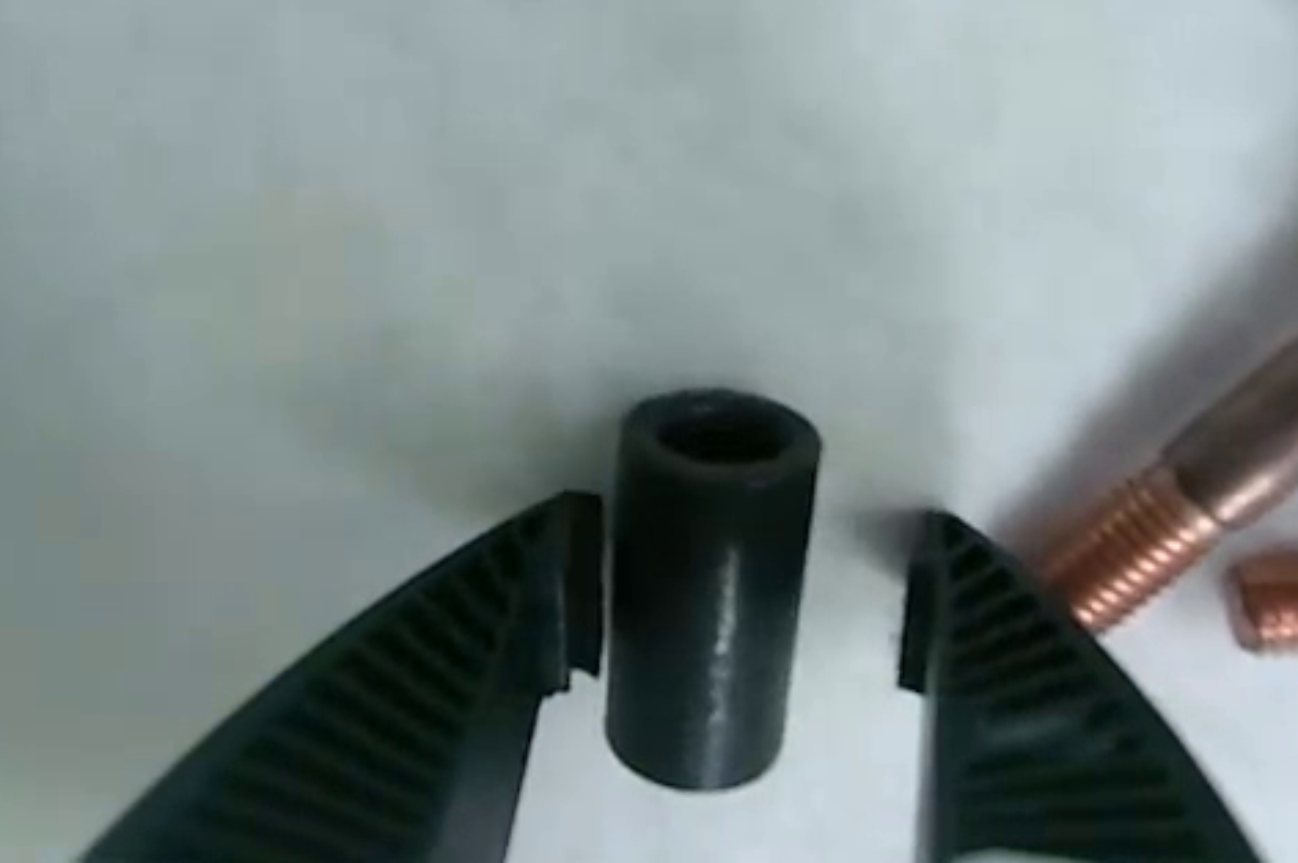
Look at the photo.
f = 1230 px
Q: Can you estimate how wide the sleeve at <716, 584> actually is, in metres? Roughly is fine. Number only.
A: 0.02
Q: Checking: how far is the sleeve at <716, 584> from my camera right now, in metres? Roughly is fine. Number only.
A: 0.12
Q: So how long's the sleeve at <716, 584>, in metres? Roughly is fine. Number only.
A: 0.04
